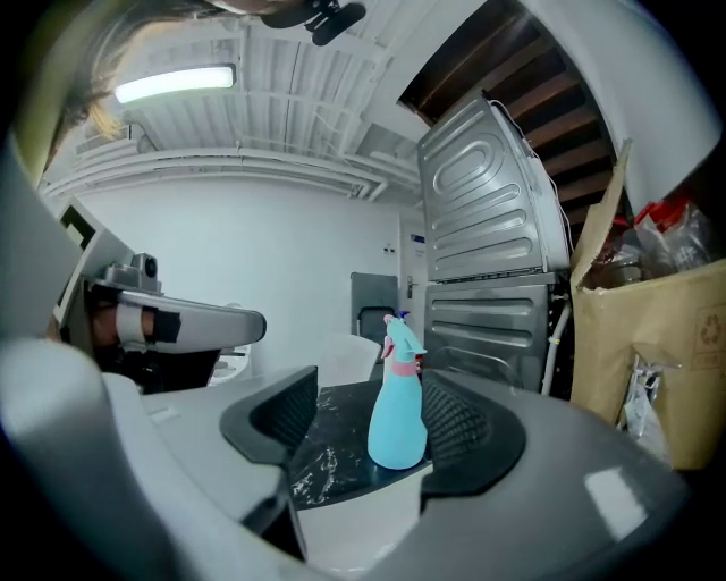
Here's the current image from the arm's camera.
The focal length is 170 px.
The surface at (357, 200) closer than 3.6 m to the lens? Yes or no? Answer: Yes.
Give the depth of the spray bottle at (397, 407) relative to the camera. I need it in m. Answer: 0.18 m.
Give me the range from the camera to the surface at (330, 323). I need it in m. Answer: 1.93 m.
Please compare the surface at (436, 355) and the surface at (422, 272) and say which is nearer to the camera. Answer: The surface at (436, 355).
